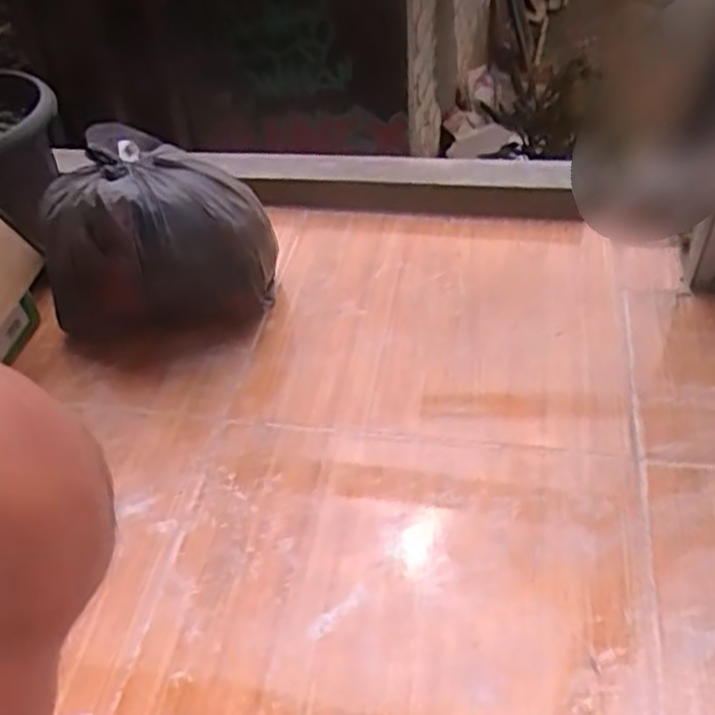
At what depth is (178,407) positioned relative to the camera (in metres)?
0.78

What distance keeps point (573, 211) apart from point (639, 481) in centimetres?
44.9

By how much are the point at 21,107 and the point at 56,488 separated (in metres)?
0.90

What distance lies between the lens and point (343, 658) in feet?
1.90

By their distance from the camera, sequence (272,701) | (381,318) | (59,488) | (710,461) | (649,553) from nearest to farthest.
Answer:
(59,488) → (272,701) → (649,553) → (710,461) → (381,318)

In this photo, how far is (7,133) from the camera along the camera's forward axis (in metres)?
0.92

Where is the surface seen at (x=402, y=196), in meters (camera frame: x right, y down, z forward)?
(0.063, -0.223, 1.028)

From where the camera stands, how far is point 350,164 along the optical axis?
1.02 meters

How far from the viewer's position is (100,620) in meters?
0.61

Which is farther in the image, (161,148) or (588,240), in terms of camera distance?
(588,240)

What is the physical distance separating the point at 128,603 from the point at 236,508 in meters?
0.12

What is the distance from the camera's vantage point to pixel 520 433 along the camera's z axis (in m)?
0.73

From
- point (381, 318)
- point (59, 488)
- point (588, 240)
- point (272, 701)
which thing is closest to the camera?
point (59, 488)

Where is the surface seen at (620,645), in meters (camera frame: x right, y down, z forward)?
(0.200, 0.219, 0.564)

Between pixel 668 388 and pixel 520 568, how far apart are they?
26.7cm

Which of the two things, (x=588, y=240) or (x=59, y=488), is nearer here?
(x=59, y=488)

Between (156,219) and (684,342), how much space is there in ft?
1.87

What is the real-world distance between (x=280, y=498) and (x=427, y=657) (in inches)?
7.91

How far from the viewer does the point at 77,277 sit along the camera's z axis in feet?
2.59

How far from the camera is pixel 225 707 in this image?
55.9 cm

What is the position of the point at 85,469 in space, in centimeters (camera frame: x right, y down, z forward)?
(-9.1, 3.7, 24.7)

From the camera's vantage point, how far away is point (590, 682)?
54.6cm
